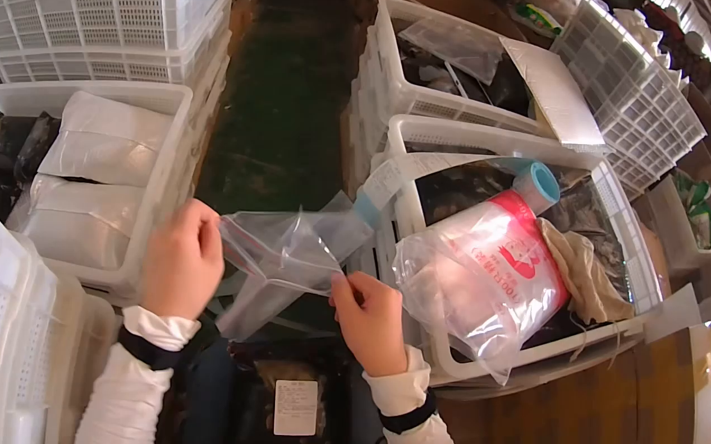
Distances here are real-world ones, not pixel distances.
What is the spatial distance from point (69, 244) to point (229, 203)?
56.2 cm

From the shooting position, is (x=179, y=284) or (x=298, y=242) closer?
(x=179, y=284)

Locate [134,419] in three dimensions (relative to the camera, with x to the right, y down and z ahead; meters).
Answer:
(-0.187, 0.176, 0.218)

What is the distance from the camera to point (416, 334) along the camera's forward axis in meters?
0.428

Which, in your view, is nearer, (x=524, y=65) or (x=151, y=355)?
(x=151, y=355)

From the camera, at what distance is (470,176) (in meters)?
0.560

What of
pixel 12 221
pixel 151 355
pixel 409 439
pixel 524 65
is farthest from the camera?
pixel 524 65

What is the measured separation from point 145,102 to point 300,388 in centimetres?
57.4

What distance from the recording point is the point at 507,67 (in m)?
0.709

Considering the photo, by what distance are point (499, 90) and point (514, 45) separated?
15.3cm

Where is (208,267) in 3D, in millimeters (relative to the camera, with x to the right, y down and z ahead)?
(-124, 39, 274)

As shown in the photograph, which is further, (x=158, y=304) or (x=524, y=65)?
(x=524, y=65)

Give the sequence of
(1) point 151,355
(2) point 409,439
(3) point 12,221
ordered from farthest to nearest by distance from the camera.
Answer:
(3) point 12,221
(2) point 409,439
(1) point 151,355

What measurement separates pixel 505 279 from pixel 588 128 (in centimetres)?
62.7

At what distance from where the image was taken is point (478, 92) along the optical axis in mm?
689

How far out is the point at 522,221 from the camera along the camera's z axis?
1.653 feet

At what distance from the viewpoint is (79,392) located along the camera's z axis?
0.839 ft

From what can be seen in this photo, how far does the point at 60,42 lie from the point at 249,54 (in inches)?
39.89

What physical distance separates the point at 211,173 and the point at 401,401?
92.8 cm

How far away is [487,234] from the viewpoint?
43.8cm

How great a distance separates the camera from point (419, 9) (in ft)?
2.570

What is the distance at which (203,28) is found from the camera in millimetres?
597

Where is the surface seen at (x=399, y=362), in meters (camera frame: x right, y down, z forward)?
(0.045, 0.135, 0.314)
